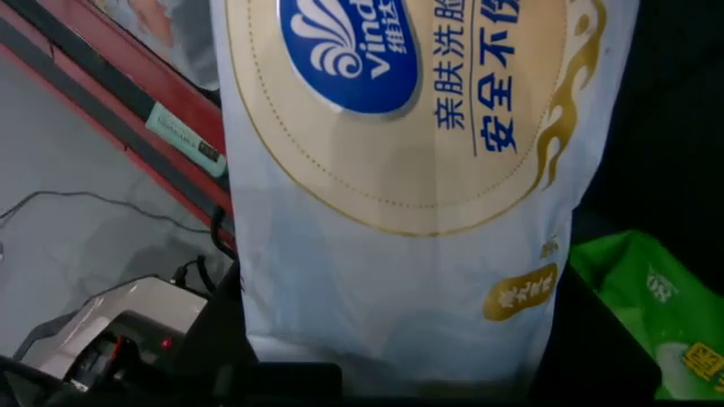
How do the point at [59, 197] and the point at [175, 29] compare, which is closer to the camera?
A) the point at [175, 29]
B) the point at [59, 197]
A)
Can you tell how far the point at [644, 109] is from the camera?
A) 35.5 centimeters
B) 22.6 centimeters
A)
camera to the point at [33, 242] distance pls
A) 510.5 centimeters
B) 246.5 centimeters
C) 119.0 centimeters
C)
